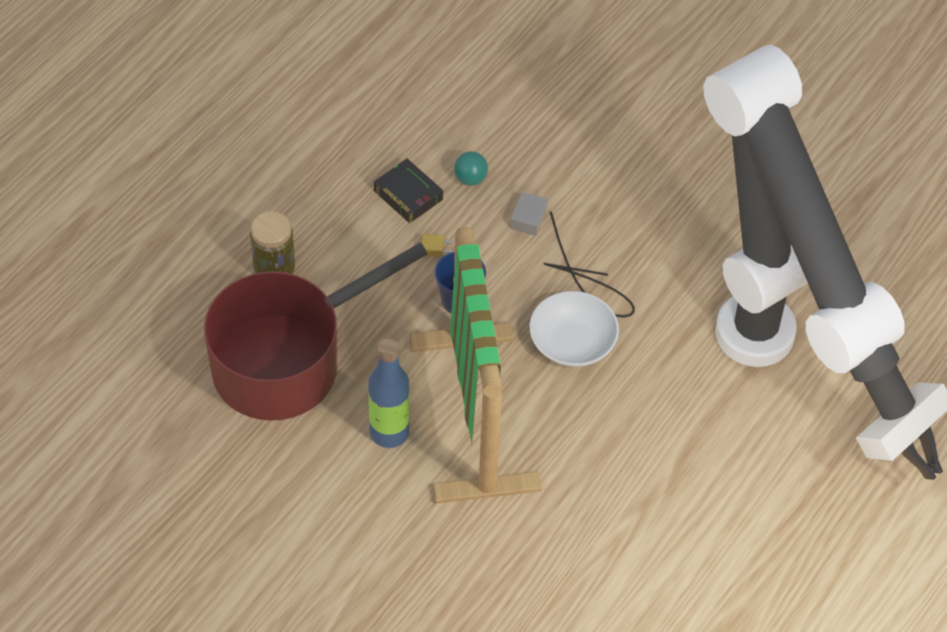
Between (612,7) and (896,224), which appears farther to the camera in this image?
(612,7)

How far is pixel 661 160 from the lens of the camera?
381.8 centimetres

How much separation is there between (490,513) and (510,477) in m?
0.06

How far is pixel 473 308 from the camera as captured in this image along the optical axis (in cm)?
328.7

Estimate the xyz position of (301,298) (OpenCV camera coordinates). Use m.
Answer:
(-0.266, -0.027, 3.568)

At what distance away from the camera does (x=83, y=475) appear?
3.45 m

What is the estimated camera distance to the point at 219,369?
3.46m

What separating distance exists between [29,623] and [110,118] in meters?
0.93

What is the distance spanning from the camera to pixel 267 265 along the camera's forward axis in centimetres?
361.8

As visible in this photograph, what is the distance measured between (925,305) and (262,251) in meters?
1.05

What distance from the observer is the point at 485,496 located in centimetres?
344.4

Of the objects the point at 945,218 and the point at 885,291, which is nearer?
the point at 885,291

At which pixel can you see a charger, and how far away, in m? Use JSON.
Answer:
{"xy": [435, 244], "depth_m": 3.682}

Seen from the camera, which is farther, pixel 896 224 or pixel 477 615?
pixel 896 224

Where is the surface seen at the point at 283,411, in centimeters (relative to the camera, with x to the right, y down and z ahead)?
(-28.7, 14.4, 349.6)

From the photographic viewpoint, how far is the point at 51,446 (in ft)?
11.42

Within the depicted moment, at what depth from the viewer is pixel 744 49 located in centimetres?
395.8

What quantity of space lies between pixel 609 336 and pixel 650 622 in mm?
488

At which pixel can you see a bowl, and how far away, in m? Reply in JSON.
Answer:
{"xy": [574, 328], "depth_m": 3.619}
